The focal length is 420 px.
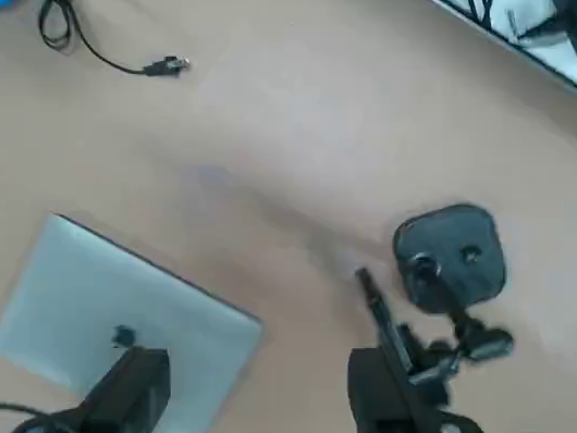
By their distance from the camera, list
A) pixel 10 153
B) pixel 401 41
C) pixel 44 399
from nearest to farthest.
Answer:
pixel 401 41 < pixel 10 153 < pixel 44 399

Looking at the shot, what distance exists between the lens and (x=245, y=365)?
552mm

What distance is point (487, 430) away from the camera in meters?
0.557

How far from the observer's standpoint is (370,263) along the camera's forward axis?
0.527 m

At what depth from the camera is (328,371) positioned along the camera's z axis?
551 mm

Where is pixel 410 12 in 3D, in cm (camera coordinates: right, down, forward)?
(14.0, -23.4, 48.2)

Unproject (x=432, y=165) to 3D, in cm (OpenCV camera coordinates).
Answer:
(17.4, -6.1, 50.7)

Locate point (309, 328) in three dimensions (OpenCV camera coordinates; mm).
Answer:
(28, 144, 542)

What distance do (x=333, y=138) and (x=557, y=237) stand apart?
0.303m

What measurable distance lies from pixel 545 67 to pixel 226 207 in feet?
1.350

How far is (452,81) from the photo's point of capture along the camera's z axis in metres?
0.492

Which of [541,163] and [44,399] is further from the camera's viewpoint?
[44,399]

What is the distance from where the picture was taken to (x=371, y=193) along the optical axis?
514 millimetres

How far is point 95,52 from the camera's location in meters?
0.499

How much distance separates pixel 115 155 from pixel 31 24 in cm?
17.9

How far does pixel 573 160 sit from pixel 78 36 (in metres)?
0.607

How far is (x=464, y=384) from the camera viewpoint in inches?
21.57

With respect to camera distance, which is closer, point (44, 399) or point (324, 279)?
point (324, 279)

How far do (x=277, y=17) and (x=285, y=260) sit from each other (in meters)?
0.288

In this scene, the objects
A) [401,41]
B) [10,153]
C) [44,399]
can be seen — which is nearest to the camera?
[401,41]

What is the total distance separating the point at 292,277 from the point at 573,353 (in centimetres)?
37.6

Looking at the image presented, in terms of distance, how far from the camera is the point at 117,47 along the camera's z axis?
0.497 meters

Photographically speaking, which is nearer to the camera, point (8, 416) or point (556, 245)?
point (556, 245)
